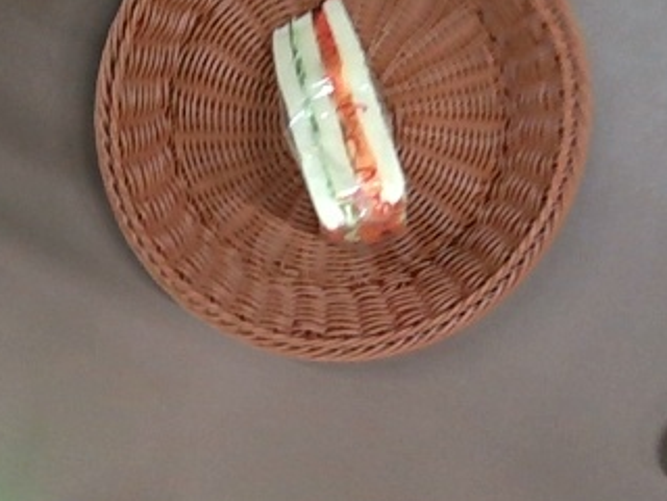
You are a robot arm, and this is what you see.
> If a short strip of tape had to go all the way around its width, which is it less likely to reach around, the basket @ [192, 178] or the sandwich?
The basket.
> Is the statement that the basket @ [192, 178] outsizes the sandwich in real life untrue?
No.
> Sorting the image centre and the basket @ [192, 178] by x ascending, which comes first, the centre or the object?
The object.
